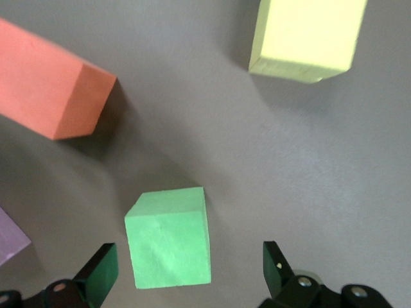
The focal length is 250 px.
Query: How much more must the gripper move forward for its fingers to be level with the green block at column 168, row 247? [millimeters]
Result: 21
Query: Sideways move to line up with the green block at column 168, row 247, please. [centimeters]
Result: left: 1.8
